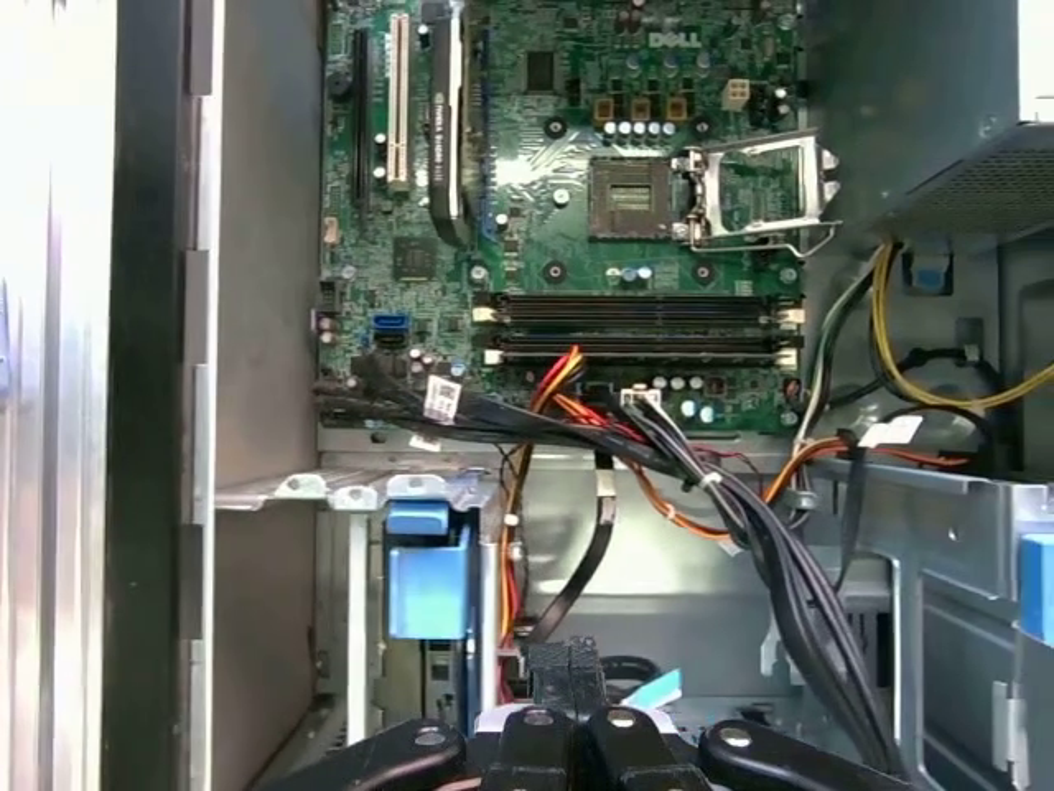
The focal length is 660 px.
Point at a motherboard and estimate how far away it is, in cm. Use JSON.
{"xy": [524, 201], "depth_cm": 33.3}
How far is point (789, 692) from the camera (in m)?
0.341
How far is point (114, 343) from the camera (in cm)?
17.5
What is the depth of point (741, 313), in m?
0.322
